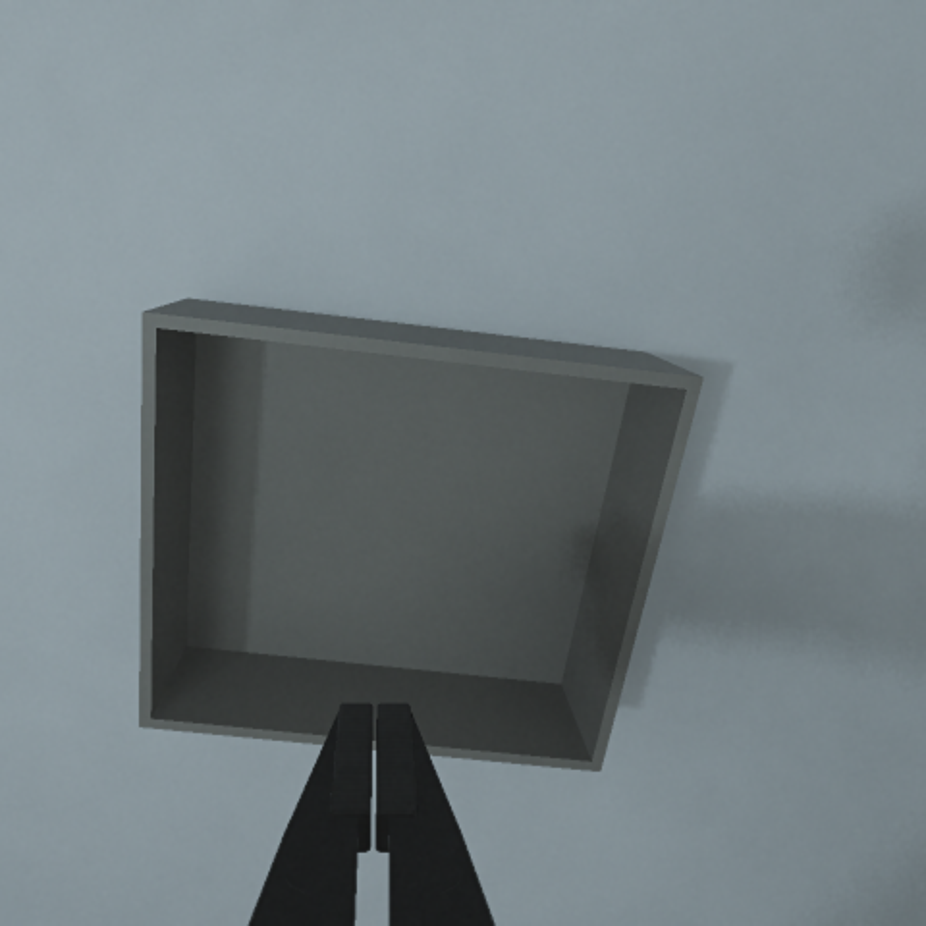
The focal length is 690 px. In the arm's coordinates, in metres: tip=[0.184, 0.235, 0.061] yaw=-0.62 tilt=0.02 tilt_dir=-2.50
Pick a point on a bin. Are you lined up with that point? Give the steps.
Bin: pixel (398, 527)
Where the gripper would land: (379, 496)
Gap right in the picture ≈ 0.008 m
Gap up in the picture ≈ -0.015 m
Picture right, in the arm's axes = (cos(yaw), sin(yaw)) = (cos(-0.62), sin(-0.62)) = (0.814, -0.581)
Picture up, in the arm's axes = (-sin(yaw), cos(yaw)) = (0.581, 0.814)
Move = gap right · picture right + gap up · picture up = 0.008 · (0.814, -0.581) + (-0.015) · (0.581, 0.814) = (-0.002, -0.017) m
New position = tip + move = (0.184, 0.235) + (-0.002, -0.017) = (0.182, 0.218) m
Distance to move = √((-0.002)² + (-0.017)²) = 0.017 m
Lined up (within 0.02 m)? 0.017 < 0.02, so yes
